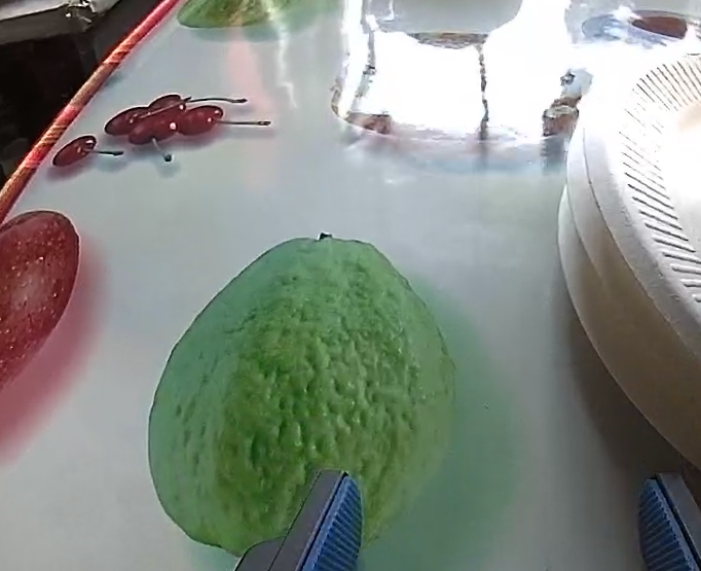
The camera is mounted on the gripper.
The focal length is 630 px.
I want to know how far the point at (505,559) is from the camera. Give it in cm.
around 11.5 cm
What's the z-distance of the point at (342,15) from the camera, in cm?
around 27.9 cm
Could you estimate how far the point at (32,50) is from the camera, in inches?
around 16.0 in
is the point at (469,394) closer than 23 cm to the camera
yes
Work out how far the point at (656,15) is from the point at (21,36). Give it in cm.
around 39.5 cm
